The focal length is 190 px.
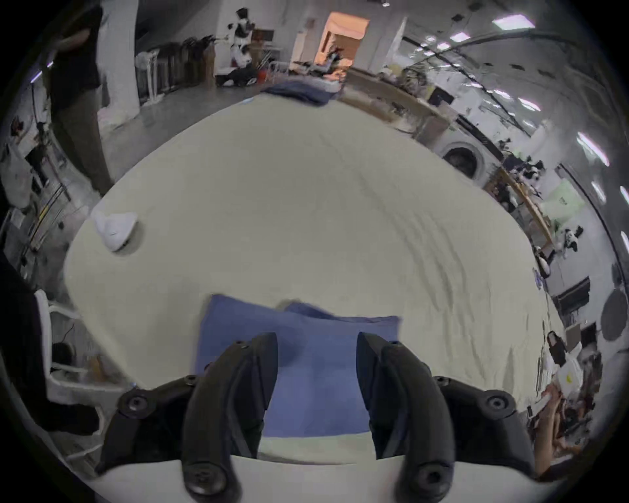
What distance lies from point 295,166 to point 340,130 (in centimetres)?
29.1

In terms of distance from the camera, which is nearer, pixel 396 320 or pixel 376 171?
pixel 396 320

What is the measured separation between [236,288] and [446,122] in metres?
1.67

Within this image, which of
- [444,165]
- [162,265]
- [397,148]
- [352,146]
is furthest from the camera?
[444,165]

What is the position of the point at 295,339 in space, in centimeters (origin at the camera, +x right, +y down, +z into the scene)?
(-2.3, 10.3, 20.4)

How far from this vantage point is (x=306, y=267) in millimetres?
258

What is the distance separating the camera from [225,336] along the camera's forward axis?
187 mm

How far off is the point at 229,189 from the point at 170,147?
23.4 cm

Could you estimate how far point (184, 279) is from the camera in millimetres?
203

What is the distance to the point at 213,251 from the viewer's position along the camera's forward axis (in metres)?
0.23

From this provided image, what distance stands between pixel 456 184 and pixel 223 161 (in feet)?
2.83

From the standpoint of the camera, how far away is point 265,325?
204 millimetres

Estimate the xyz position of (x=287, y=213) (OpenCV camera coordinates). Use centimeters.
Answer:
(-4.4, -6.2, 29.3)

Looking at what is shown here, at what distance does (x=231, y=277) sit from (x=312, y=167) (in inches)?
10.84

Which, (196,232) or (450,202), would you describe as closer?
(196,232)

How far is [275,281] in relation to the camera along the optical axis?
0.776 feet

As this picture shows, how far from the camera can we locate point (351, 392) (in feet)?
0.62

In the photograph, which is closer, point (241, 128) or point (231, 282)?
point (231, 282)

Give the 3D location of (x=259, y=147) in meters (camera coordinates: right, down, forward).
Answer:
(-0.123, -0.233, 0.363)

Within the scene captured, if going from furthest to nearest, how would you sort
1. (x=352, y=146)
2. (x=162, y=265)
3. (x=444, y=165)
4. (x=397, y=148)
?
1. (x=444, y=165)
2. (x=397, y=148)
3. (x=352, y=146)
4. (x=162, y=265)

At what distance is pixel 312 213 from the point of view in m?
0.31

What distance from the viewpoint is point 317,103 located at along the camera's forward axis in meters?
0.59

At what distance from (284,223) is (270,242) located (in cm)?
4.1
